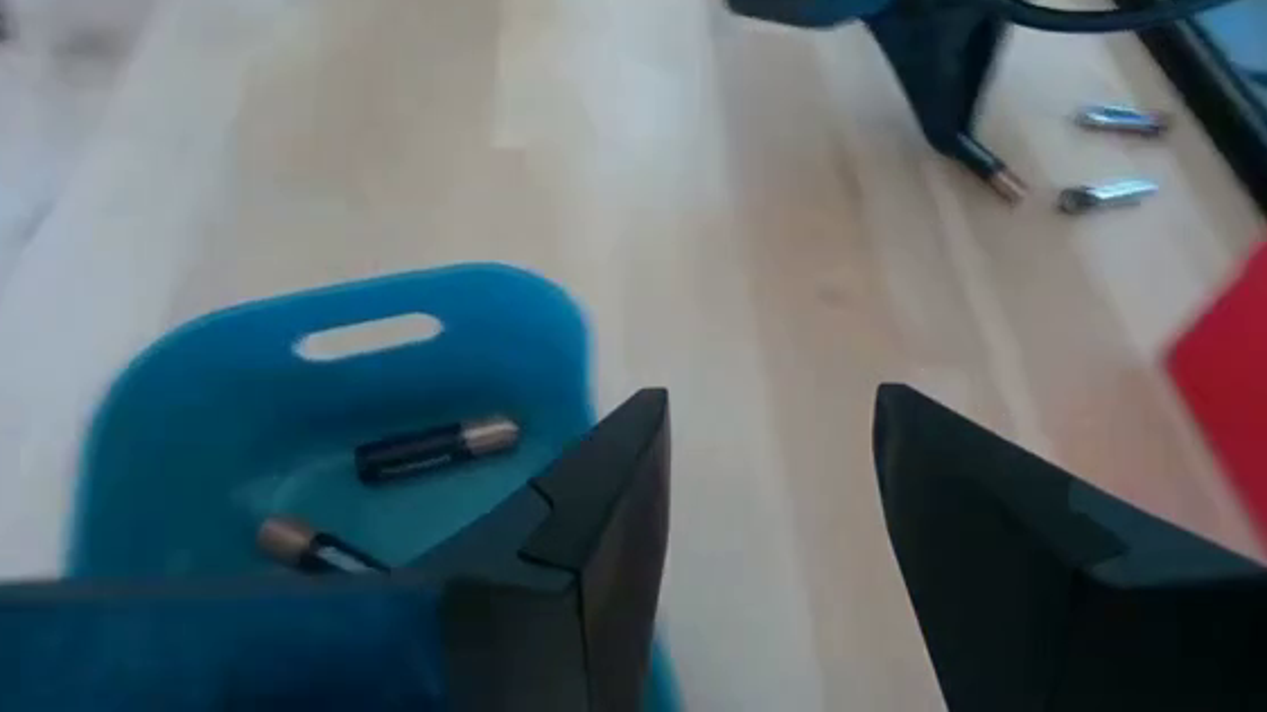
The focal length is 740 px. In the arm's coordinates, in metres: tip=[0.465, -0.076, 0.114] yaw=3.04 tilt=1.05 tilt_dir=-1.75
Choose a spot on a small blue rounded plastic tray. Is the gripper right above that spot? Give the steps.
Small blue rounded plastic tray: at (188, 387)
Going straight down, the gripper lands at: (688, 637)
Error right in the image ~ -0.123 m
Error up in the image ~ 0.037 m
Image right, in the arm's axes = (cos(yaw), sin(yaw)) = (cos(3.04), sin(3.04)) = (-0.995, 0.101)
Image up, in the arm's axes = (-sin(yaw), cos(yaw)) = (-0.101, -0.995)
Move = error right * image right + error up * image up = -0.123 * (-0.995, 0.101) + 0.037 * (-0.101, -0.995) = (0.119, -0.049) m
Goal = tip + move = (0.465, -0.076) + (0.119, -0.049) = (0.584, -0.125) m
Distance to move = sqrt(0.119**2 + (-0.049)**2) = 0.129 m
Lined up (within 0.02 m)? 0.129 >= 0.02, so no
